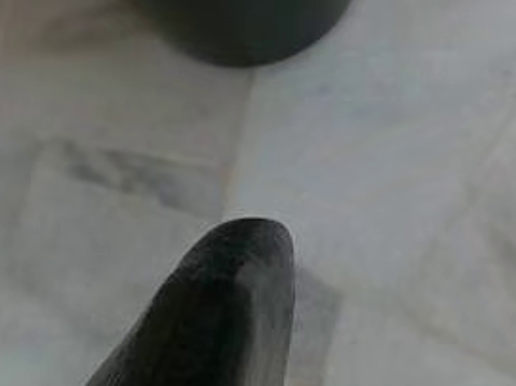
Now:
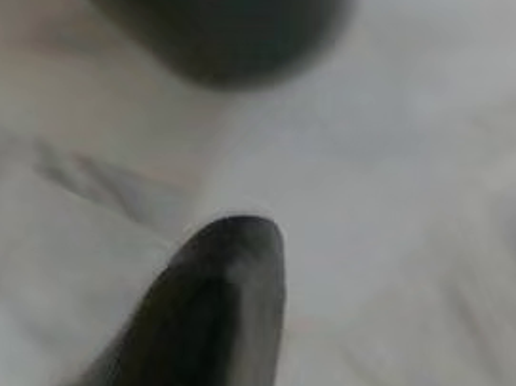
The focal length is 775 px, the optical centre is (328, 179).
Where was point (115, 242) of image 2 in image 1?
[151, 230]
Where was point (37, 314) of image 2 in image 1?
[82, 310]
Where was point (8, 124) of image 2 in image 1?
[25, 127]
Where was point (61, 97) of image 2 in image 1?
[76, 95]
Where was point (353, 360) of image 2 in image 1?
[407, 314]
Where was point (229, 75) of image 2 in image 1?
[246, 51]
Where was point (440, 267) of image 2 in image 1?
[480, 213]
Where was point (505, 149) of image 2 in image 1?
out of view
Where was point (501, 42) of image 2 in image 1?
out of view
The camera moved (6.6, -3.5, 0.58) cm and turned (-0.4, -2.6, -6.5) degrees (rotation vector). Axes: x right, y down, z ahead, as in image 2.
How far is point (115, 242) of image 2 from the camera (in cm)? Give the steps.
In image 1: (151, 230)
Lens distortion: small
Without the rotation = (151, 230) rotated by (0.4, 2.6, 6.5) degrees = (183, 206)
Parallax in x = 183 − 115 = 68 px
Pixels from centre = 183 − 328 = -145 px
Depth = (focal length × move right − pixels from centre × move ahead) ÷ parallax = (775 × 6.6 − (-145) × 0.58) ÷ 68 = (5115 − (-84.1)) ÷ 68 = 5199.1 ÷ 68 = 76.5 cm
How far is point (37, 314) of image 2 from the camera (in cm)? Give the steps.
In image 1: (82, 310)
Lens distortion: small
Without the rotation = (82, 310) rotated by (0.4, 2.6, 6.5) degrees = (108, 276)
Parallax in x = 108 − 37 = 71 px
Pixels from centre = 108 − 328 = -220 px
Depth = (focal length × move right − pixels from centre × move ahead) ÷ parallax = (775 × 6.6 − (-220) × 0.58) ÷ 71 = (5115 − (-127.6)) ÷ 71 = 5242.6 ÷ 71 = 73.8 cm
